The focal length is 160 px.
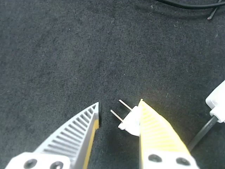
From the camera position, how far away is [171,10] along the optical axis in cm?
17.2

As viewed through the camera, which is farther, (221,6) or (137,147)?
(221,6)

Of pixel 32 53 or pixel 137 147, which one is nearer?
pixel 137 147

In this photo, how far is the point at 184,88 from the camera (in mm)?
152

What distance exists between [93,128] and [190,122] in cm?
9.2

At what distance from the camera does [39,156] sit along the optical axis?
0.235 feet

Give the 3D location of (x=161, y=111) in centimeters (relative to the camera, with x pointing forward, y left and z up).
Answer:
(14.6, -4.8, -2.6)

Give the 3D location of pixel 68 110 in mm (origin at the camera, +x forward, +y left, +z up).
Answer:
(146, 37, -26)

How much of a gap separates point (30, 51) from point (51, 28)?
0.032 metres

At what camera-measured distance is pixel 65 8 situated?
173 mm

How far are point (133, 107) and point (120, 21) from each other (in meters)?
0.090

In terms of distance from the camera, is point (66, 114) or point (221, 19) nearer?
point (66, 114)

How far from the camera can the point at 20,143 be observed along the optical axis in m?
0.140

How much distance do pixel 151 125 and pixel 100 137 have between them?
5.7cm

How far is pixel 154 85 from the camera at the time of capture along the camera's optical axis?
0.152m

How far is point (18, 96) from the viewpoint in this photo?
0.491ft

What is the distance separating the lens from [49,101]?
148 mm
